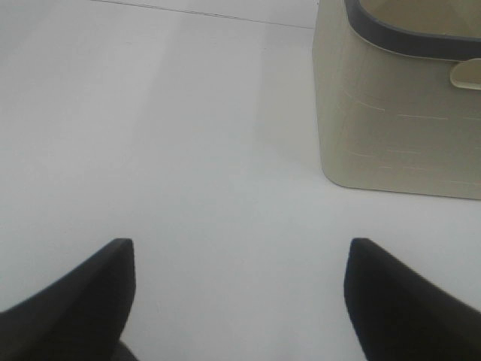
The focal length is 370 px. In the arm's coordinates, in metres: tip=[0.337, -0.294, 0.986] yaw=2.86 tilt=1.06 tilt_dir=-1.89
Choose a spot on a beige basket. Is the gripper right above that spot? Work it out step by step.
Beige basket: pixel (398, 113)
Where the gripper would land: below the image
Gap right in the image ≈ 0.153 m
Gap up in the image ≈ 0.201 m
Image right, in the arm's axes = (cos(yaw), sin(yaw)) = (cos(2.86), sin(2.86)) = (-0.961, 0.278)
Image up, in the arm's axes = (-sin(yaw), cos(yaw)) = (-0.278, -0.961)
Move = gap right × image right + gap up × image up = 0.153 × (-0.961, 0.278) + 0.201 × (-0.278, -0.961) = (-0.203, -0.151) m
Goal = tip + move = (0.337, -0.294) + (-0.203, -0.151) = (0.134, -0.445) m
Distance to move = √((-0.203)² + (-0.151)²) = 0.253 m
Lined up (within 0.02 m)? 0.253 ≥ 0.02, so no
